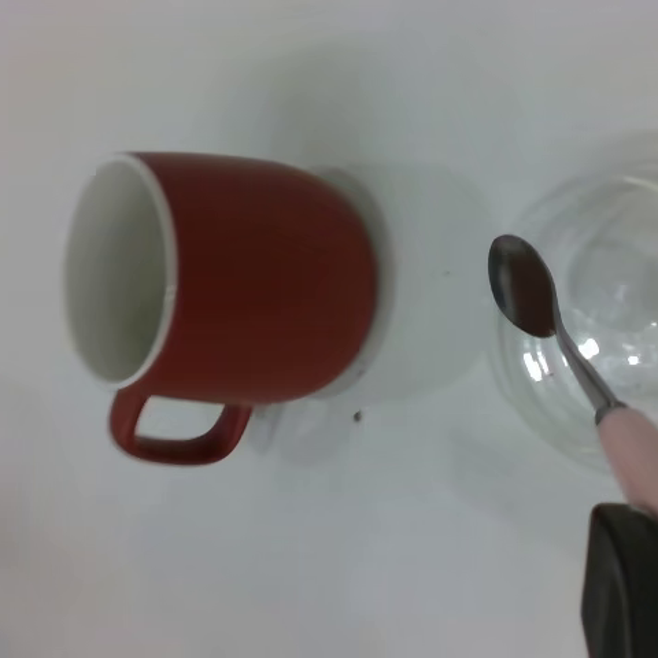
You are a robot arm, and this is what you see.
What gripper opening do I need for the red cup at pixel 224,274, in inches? Probably around 4.4 in.
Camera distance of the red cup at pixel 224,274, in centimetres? 26.2 cm, roughly.
